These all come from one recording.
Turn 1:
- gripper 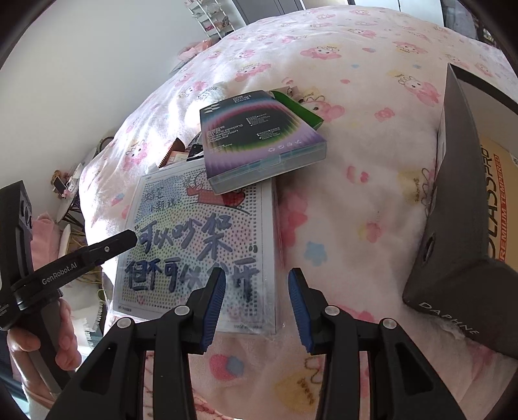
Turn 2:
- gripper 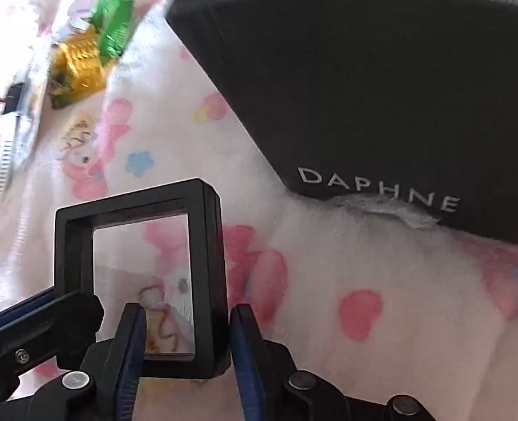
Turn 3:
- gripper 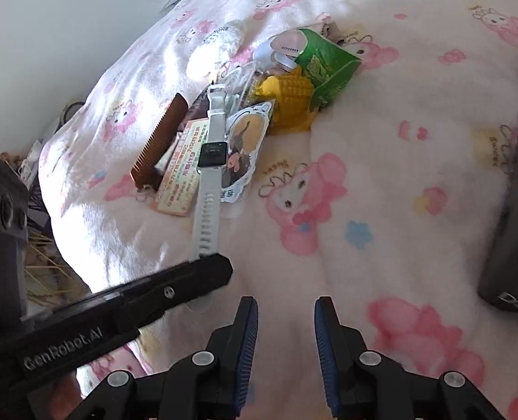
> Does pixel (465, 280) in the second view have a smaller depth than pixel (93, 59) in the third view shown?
Yes
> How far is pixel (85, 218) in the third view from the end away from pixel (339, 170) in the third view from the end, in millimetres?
458 mm
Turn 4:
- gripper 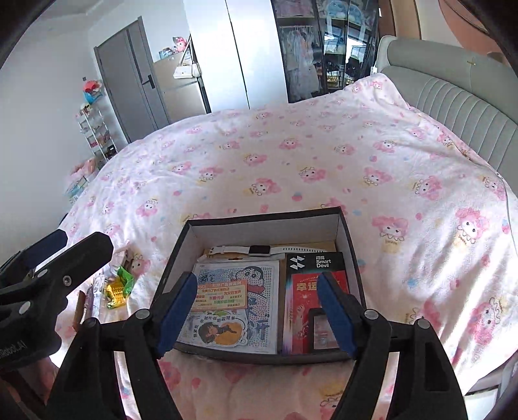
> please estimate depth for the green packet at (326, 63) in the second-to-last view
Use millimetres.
245 mm
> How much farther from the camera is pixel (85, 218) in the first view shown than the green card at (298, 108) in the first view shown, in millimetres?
95 mm
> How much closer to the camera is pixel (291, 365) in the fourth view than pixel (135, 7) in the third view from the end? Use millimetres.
39 mm
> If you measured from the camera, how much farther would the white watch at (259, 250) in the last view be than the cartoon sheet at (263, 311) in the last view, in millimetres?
102 mm
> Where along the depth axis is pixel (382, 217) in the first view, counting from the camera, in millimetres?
152 mm
